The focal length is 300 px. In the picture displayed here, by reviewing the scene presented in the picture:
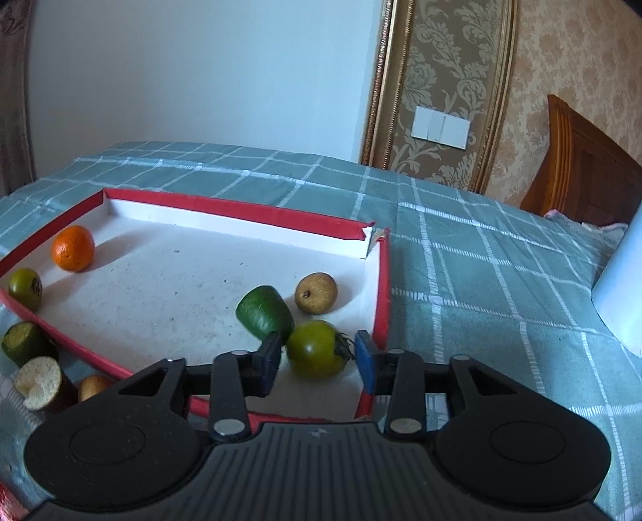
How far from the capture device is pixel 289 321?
177 mm

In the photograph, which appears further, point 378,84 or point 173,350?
point 378,84

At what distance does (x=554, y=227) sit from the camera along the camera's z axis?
0.484 metres

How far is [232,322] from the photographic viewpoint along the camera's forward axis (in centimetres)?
19.7

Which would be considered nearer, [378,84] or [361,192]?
[361,192]

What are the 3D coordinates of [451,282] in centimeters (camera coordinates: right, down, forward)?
(12.8, 1.4, 26.9)

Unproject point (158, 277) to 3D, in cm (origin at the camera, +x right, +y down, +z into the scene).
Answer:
(-13.0, 0.8, 22.1)

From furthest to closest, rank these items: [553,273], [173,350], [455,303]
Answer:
[553,273]
[455,303]
[173,350]

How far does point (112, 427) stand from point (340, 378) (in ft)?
0.447

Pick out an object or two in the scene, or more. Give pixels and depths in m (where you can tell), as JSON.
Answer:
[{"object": "green tomato", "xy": [315, 351], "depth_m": 0.136}, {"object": "red box", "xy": [240, 211], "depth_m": 0.276}, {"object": "brown fruit", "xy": [315, 293], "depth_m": 0.198}, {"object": "green fruit", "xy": [25, 287]}]

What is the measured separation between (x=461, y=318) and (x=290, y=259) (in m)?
0.155

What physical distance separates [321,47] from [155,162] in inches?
21.33

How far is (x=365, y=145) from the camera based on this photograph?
0.737 metres

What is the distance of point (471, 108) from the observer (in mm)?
683

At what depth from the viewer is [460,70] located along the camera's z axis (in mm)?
620

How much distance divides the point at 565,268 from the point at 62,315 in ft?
1.948

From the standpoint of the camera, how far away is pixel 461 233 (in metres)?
0.364

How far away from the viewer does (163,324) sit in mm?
184
